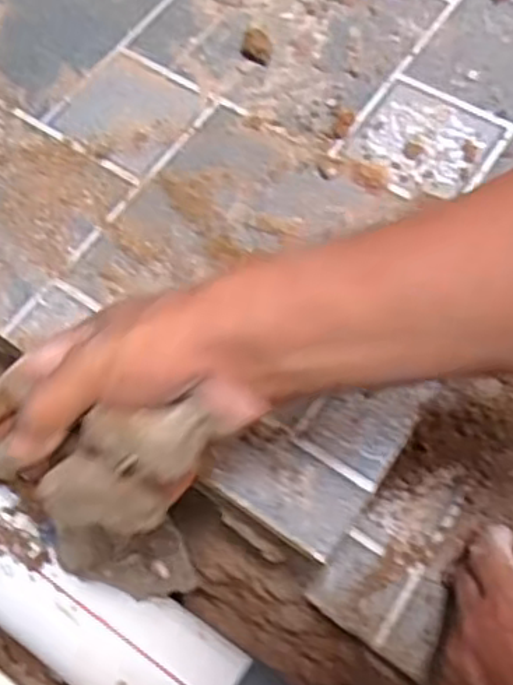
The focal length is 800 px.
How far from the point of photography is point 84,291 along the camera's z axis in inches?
21.50

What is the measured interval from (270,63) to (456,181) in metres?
0.175

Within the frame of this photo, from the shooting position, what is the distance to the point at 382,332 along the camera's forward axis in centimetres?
35.4

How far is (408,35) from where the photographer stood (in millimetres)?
659

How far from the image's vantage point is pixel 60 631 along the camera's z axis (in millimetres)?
552

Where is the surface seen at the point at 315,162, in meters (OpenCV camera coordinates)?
(0.042, -0.133, 0.595)

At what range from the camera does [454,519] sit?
1.877 feet

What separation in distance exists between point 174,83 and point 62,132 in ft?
0.323

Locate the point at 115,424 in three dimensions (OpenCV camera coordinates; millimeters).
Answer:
(-67, 38, 372)

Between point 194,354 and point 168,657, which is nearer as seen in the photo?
point 194,354

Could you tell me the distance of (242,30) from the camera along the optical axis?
0.653 m

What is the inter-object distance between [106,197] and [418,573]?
33.9 centimetres

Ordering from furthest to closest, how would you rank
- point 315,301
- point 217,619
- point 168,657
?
point 217,619 > point 168,657 > point 315,301

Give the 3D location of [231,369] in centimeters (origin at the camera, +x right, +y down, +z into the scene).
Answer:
(-1.3, 1.2, 37.0)

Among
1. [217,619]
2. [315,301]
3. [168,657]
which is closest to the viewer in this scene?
[315,301]

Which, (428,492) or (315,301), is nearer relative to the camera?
(315,301)

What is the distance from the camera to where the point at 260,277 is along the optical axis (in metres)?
0.360

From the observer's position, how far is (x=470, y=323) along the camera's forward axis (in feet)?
1.121

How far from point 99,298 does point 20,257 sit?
0.226 ft

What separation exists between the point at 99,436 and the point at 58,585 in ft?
0.760

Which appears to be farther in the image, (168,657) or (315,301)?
(168,657)

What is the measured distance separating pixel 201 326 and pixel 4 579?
1.019 feet

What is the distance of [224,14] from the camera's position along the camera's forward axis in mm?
662
